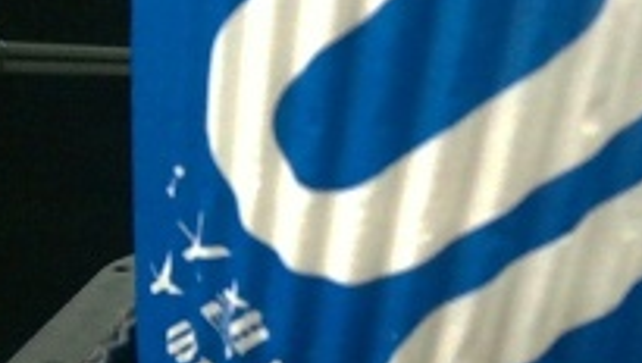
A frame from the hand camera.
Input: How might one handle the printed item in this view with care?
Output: Grip it gently by the edge.
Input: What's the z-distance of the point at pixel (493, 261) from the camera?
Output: 49 millimetres
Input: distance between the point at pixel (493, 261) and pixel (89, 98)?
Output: 1059 millimetres
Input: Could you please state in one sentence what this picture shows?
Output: The picture shows a close view of a blue item with a rippled appearance, printed with bold white curved shapes and small white markings, against a dark background.
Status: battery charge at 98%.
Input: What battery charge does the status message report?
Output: The reported battery charge is 98%.
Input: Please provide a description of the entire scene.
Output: A blue surface with large, curving white shapes and faint vertical ripples fills most of the view. Small white markings appear towards its lower left. To the left, the background is very dark, with a greyish bar near the top and a grey form near the bottom.
